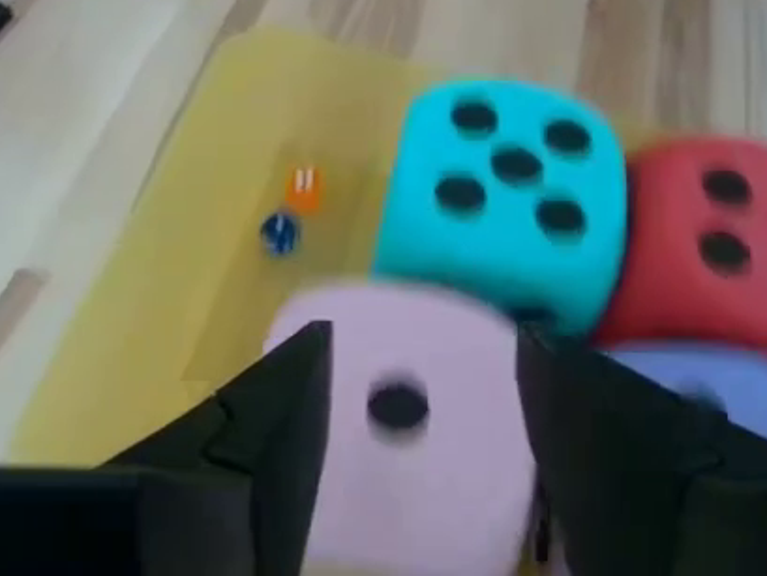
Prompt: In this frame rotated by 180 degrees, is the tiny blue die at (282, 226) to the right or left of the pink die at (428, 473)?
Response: Right

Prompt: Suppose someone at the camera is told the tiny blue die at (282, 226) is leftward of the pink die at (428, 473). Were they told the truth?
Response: Yes

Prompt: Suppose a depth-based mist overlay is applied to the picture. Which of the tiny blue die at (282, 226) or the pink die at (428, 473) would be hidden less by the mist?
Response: The pink die

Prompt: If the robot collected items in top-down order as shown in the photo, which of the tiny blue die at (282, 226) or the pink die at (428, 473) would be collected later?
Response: The pink die

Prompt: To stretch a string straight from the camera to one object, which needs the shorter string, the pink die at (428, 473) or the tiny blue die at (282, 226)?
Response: The pink die

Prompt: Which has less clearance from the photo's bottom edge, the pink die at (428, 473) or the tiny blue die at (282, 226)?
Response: The pink die

